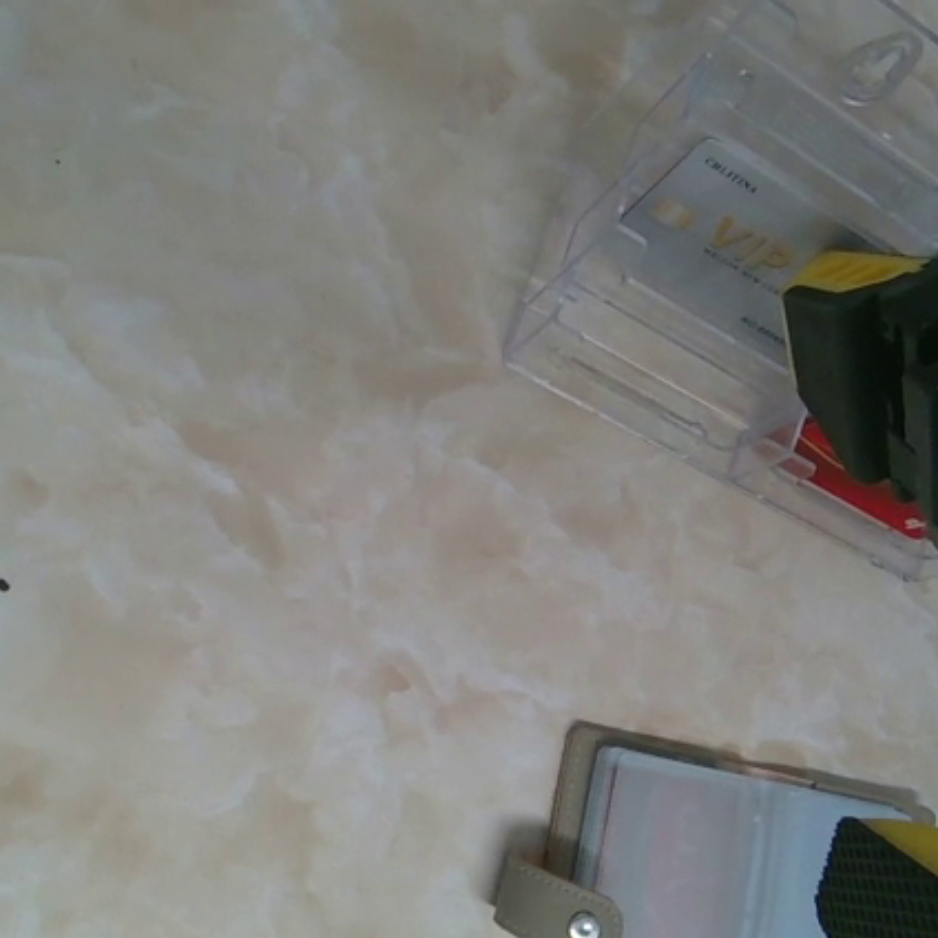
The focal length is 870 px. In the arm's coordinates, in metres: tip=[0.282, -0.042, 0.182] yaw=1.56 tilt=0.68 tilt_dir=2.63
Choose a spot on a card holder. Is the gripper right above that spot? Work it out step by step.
Card holder: pixel (571, 928)
Spot straight below the gripper: (185, 724)
Gap right in the picture ≈ 0.112 m
Gap up in the picture ≈ -0.061 m
Picture right, in the arm's axes = (cos(yaw), sin(yaw)) = (cos(1.56), sin(1.56)) = (0.011, 1.000)
Picture up, in the arm's axes = (-sin(yaw), cos(yaw)) = (-1.000, 0.011)
Move = gap right * picture right + gap up * picture up = 0.112 * (0.011, 1.000) + (-0.061) * (-1.000, 0.011) = (0.062, 0.111) m
Goal = tip + move = (0.282, -0.042) + (0.062, 0.111) = (0.344, 0.069) m
Distance to move = sqrt(0.062^2 + 0.111^2) = 0.127 m
Lined up (within 0.02 m)? 0.127 >= 0.02, so no
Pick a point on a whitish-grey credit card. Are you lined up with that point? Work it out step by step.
Whitish-grey credit card: pixel (728, 233)
Spot straight below the gripper: (185, 724)
Gap right in the picture ≈ 0.150 m
Gap up in the picture ≈ 0.150 m
Picture right, in the arm's axes = (cos(yaw), sin(yaw)) = (cos(1.56), sin(1.56)) = (0.011, 1.000)
Picture up, in the arm's axes = (-sin(yaw), cos(yaw)) = (-1.000, 0.011)
Move = gap right * picture right + gap up * picture up = 0.150 * (0.011, 1.000) + 0.150 * (-1.000, 0.011) = (-0.148, 0.152) m
Goal = tip + move = (0.282, -0.042) + (-0.148, 0.152) = (0.134, 0.110) m
Distance to move = sqrt((-0.148)^2 + 0.152^2) = 0.212 m
Lined up (within 0.02 m)? 0.212 >= 0.02, so no
